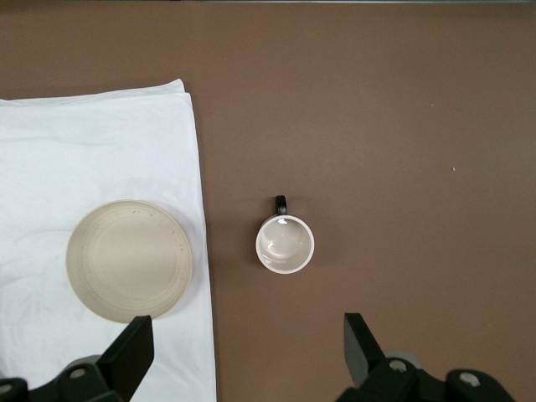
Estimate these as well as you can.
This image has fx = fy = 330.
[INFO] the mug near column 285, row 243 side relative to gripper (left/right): right
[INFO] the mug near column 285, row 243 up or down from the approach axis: down
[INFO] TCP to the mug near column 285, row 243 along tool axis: 0.435 m
